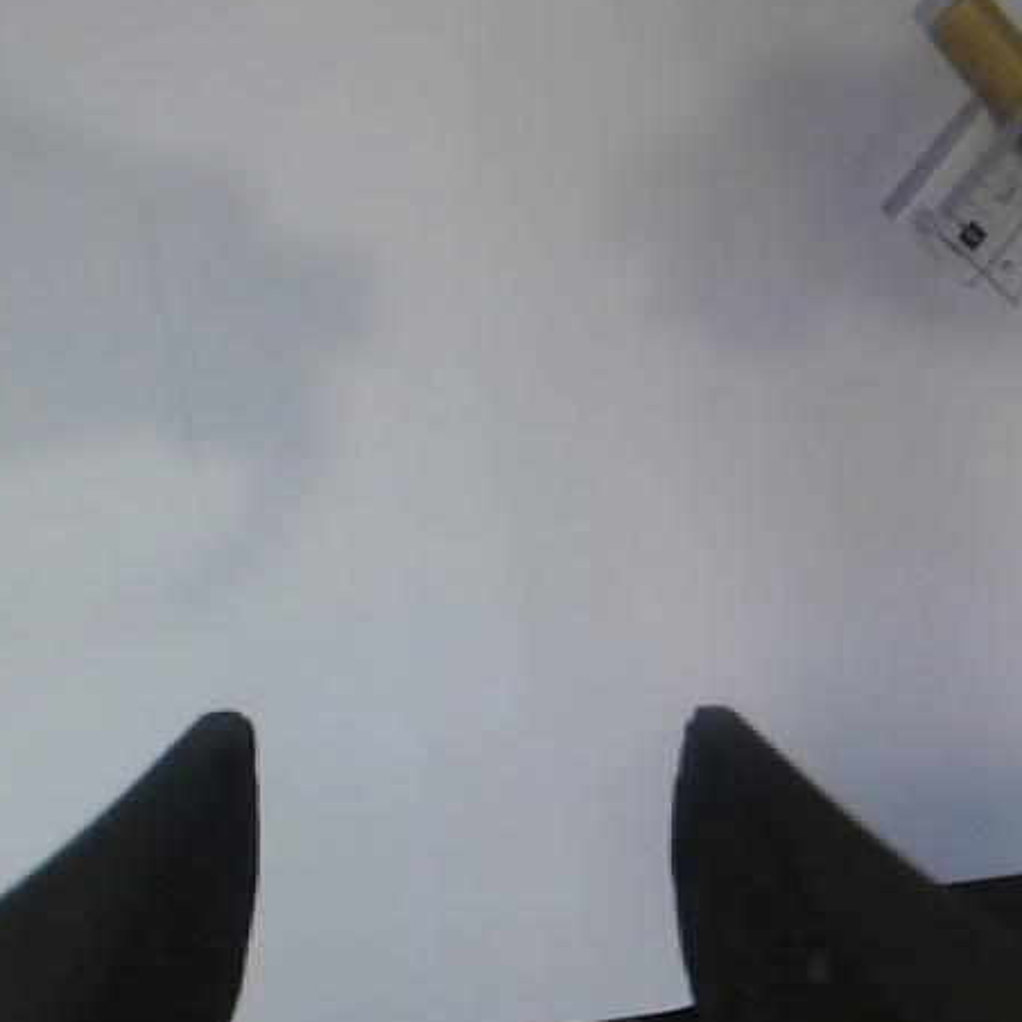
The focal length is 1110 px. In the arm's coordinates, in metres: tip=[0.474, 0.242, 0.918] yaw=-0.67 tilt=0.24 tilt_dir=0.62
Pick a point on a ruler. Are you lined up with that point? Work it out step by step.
Ruler: pixel (975, 204)
Spot straight below the gripper: (416, 540)
Gap right in the picture ≈ 0.130 m
Gap up in the picture ≈ 0.081 m
Picture right, in the arm's axes = (cos(yaw), sin(yaw)) = (cos(-0.67), sin(-0.67)) = (0.784, -0.621)
Picture up, in the arm's axes = (-sin(yaw), cos(yaw)) = (0.621, 0.784)
Move = gap right × picture right + gap up × picture up = 0.130 × (0.784, -0.621) + 0.081 × (0.621, 0.784) = (0.152, -0.017) m
Goal = tip + move = (0.474, 0.242) + (0.152, -0.017) = (0.626, 0.225) m
Length of the move = √(0.152² + (-0.017)²) = 0.153 m
Lined up (within 0.02 m)? 0.153 ≥ 0.02, so no
